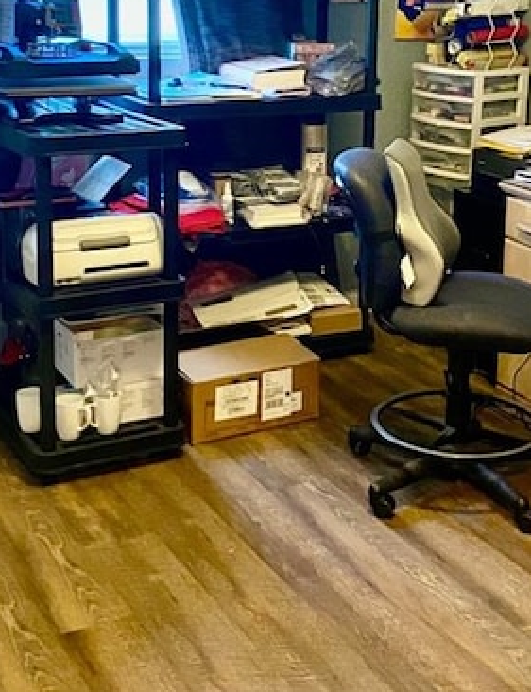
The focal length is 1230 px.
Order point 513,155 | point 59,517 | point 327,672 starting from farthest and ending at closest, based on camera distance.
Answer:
1. point 513,155
2. point 59,517
3. point 327,672

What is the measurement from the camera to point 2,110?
137 inches

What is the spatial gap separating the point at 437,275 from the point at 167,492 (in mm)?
926

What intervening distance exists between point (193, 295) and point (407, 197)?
1.15 metres

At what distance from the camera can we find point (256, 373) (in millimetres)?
3705

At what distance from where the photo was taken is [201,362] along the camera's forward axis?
3768mm

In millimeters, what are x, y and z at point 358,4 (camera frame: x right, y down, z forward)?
(336, -1252, 4409)

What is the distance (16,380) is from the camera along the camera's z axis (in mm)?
3735

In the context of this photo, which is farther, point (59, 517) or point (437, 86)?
point (437, 86)

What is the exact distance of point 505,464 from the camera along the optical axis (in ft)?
11.3

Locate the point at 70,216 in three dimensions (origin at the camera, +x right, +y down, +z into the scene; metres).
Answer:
(-0.54, -0.37, 3.49)

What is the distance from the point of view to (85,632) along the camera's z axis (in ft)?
9.05

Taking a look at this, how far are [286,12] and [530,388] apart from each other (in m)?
1.60

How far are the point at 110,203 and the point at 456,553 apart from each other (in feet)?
4.68

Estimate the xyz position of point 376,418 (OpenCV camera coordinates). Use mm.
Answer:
(317, 203, 3529)

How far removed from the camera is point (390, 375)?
4.21 metres

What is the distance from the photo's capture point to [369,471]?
350 centimetres

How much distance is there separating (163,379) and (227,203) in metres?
0.76

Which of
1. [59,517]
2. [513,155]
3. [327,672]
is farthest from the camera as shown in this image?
[513,155]

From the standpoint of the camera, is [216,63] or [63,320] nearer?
[63,320]

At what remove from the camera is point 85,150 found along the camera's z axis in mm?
3247

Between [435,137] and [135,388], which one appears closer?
[135,388]

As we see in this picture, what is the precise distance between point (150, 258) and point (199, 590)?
97cm
